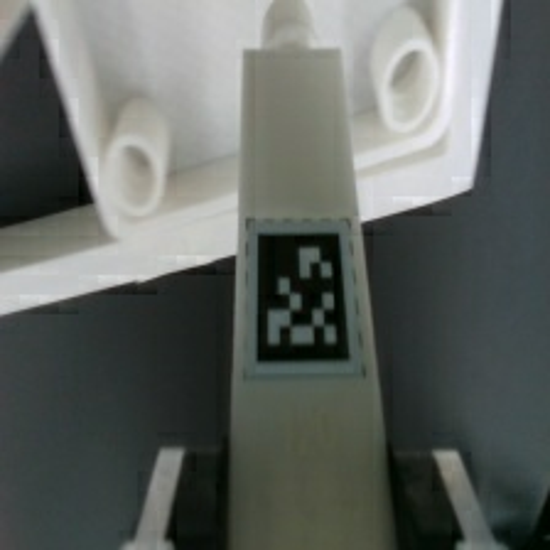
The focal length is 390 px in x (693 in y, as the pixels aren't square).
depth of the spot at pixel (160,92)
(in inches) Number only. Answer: 9.5
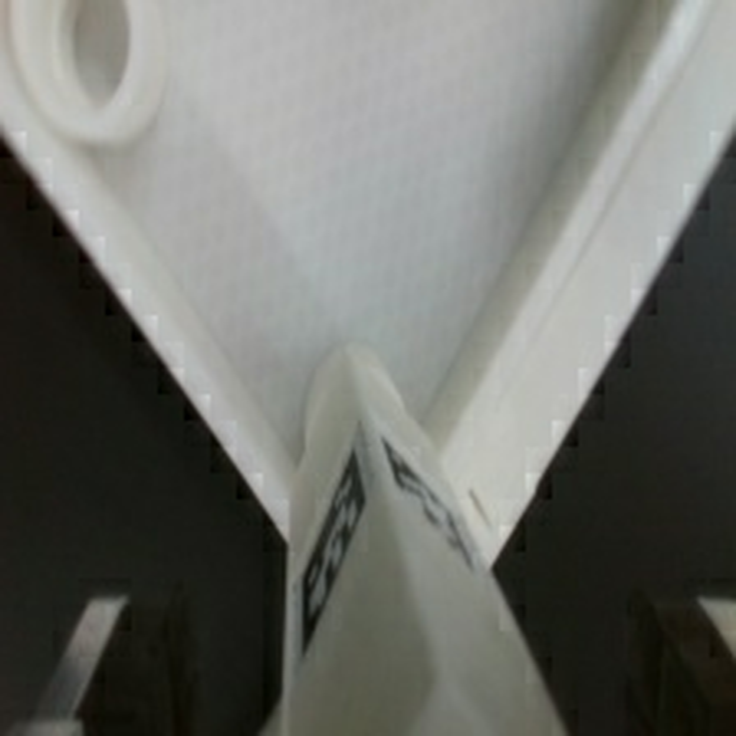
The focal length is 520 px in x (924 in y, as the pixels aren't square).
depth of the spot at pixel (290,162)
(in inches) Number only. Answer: 6.8
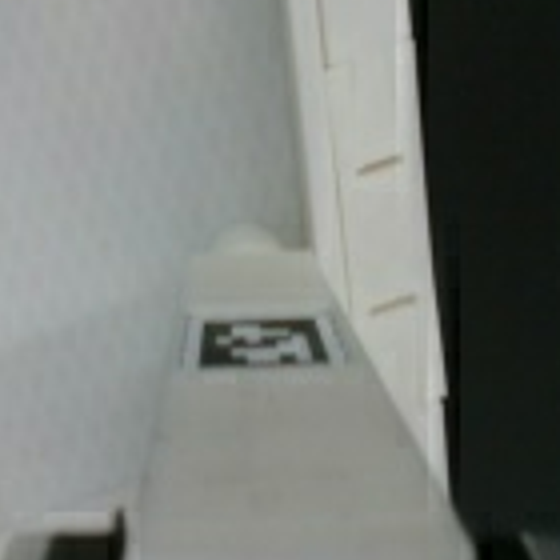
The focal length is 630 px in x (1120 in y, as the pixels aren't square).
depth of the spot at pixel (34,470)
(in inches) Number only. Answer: 7.1
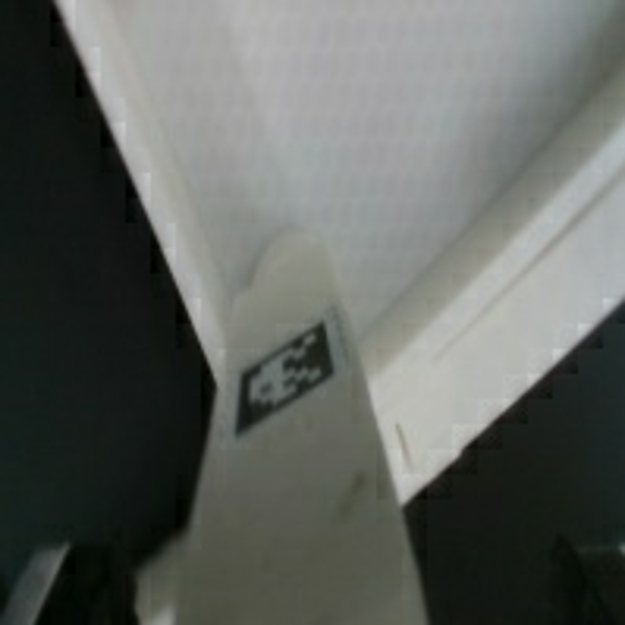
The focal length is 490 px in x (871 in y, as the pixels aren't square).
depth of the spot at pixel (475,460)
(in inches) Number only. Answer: 7.7
